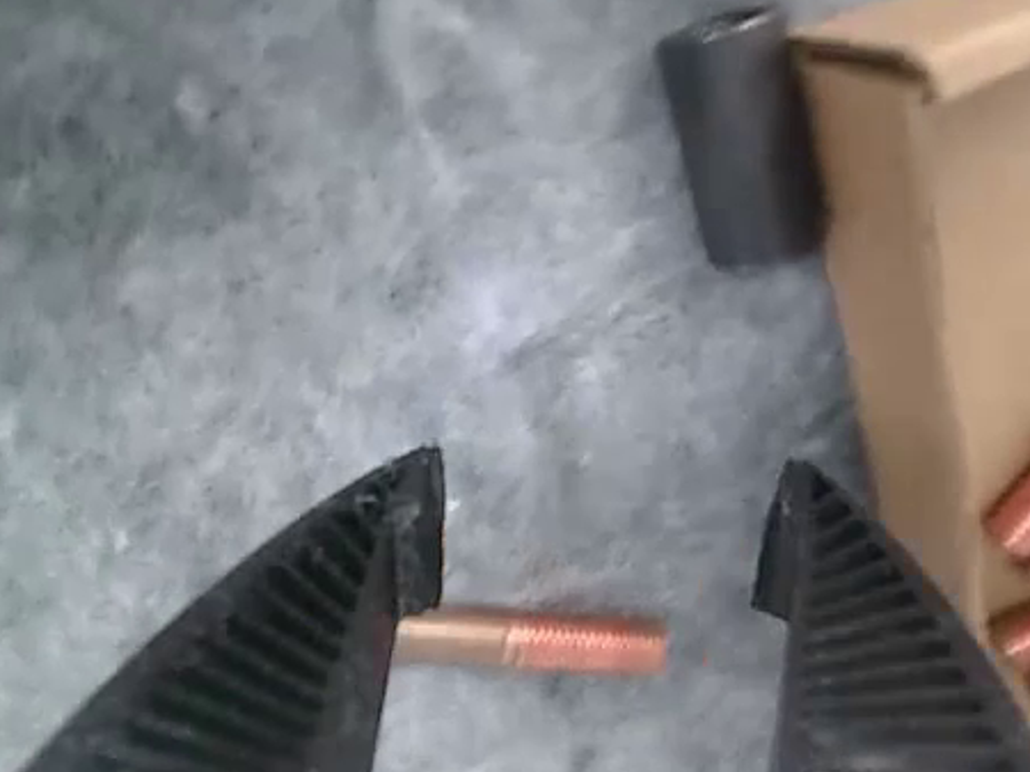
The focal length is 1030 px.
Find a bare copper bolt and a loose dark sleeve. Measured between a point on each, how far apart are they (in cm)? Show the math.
Bare copper bolt: pixel (534, 640), depth ≈ 17.6 cm
Loose dark sleeve: pixel (745, 134), depth ≈ 14.8 cm
Difference in the image plane ≈ 8.7 cm
Depth difference = 17.6 − 14.8 = 2.8 cm
Straight-line distance = √(difference in the image plane² + depth difference²) = √(8.7² + 2.8²) = 9.1 cm
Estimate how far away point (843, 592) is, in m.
0.105
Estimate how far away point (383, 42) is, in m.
0.149
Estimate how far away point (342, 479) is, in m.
0.168
